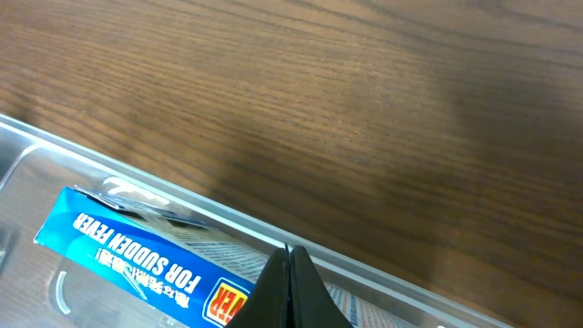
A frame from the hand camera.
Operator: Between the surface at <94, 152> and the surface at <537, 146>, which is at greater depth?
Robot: The surface at <94, 152>.
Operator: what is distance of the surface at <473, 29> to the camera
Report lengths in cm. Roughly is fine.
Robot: 22 cm.
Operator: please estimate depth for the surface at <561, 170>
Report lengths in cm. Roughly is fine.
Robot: 19 cm.
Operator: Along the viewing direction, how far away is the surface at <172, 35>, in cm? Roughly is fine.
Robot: 28 cm.
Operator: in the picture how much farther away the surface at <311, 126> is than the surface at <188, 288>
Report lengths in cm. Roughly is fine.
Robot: 12 cm.
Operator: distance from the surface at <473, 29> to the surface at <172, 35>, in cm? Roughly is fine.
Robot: 26 cm.
